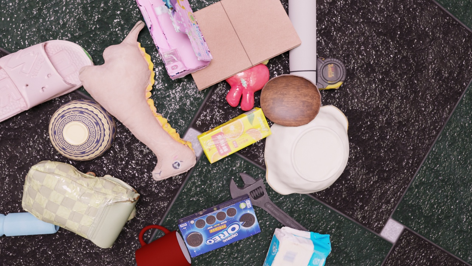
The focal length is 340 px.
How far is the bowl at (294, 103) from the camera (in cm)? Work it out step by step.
Endpoints: (260, 100), (321, 100)
Actual span ≈ 11.7 cm
Apparent span = 321 - 260 = 61 px
Distance from the camera = focal length * actual span / apparent span = 340 * 11.7 / 61 = 65.2 cm
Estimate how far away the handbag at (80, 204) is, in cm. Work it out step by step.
Endpoints: (29, 170), (132, 217)
Actual span ≈ 19.9 cm
Apparent span = sqrt((132 - 29)^2 + (217 - 170)^2) = 113 px
Distance from the camera = focal length * actual span / apparent span = 340 * 19.9 / 113 = 59.9 cm
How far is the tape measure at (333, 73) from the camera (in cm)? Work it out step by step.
Endpoints: (330, 57), (330, 89)
Actual span ≈ 6.3 cm
Apparent span = 89 - 57 = 32 px
Distance from the camera = focal length * actual span / apparent span = 340 * 6.3 / 32 = 66.9 cm
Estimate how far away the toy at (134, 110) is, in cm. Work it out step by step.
Endpoints: (110, 46), (161, 180)
Actual span ≈ 26.3 cm
Apparent span = sqrt((161 - 110)^2 + (180 - 46)^2) = 143 px
Distance from the camera = focal length * actual span / apparent span = 340 * 26.3 / 143 = 62.5 cm
